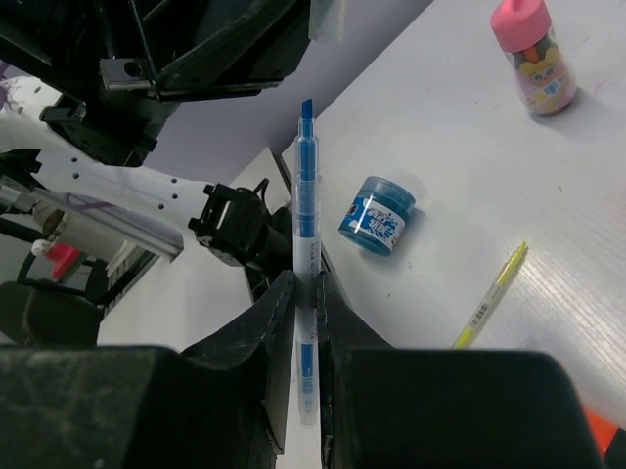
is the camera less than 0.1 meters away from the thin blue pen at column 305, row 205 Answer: Nope
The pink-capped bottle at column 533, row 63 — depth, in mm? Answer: Roughly 342 millimeters
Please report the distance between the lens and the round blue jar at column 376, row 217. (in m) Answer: Roughly 0.407 meters
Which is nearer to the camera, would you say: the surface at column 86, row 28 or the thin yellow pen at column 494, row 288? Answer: The surface at column 86, row 28
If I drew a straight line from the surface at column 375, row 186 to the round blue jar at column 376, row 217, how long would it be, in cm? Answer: Roughly 3.8 centimeters
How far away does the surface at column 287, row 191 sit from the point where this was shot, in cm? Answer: Roughly 63.8 centimeters
